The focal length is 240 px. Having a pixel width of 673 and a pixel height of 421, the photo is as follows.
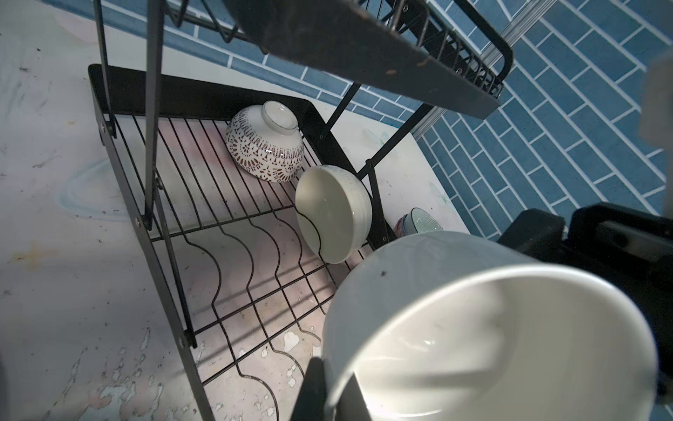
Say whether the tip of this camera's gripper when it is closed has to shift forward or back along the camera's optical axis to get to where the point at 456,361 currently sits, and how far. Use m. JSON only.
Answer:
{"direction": "forward", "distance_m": 0.030}

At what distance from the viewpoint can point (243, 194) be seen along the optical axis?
319 mm

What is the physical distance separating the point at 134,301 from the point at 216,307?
68mm

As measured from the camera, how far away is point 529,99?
0.622 metres

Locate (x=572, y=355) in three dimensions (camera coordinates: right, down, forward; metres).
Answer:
(0.108, 0.051, 0.103)

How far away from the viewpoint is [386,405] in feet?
0.393

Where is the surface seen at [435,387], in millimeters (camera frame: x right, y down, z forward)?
(58, 78, 125)

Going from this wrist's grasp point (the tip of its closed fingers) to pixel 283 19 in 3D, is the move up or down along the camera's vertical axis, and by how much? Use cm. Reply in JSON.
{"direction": "up", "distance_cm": 9.8}

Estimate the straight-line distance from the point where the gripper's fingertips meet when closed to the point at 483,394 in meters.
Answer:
0.096

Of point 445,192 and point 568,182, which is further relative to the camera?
point 445,192

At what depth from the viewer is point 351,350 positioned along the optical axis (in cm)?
7.1

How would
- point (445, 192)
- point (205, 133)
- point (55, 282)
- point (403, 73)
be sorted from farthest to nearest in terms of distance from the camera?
point (445, 192) → point (205, 133) → point (55, 282) → point (403, 73)

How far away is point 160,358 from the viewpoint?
20.2 cm

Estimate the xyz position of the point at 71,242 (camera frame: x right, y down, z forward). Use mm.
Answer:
(-224, 10, 207)

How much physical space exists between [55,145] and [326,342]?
1.079ft

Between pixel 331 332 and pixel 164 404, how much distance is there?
19.4cm

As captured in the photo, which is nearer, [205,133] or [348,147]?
[205,133]

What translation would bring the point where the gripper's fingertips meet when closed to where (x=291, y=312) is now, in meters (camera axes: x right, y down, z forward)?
(-0.042, 0.040, 0.186)

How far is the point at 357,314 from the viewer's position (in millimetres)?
79

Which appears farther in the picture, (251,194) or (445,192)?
(445,192)

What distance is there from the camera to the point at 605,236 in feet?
0.404

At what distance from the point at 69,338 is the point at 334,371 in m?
0.230

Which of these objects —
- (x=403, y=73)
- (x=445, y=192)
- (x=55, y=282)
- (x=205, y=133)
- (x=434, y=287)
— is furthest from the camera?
(x=445, y=192)

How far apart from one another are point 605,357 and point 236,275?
0.275 meters

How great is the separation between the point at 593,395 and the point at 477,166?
755 mm

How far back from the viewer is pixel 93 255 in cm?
21.0

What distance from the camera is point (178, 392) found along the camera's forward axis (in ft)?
0.651
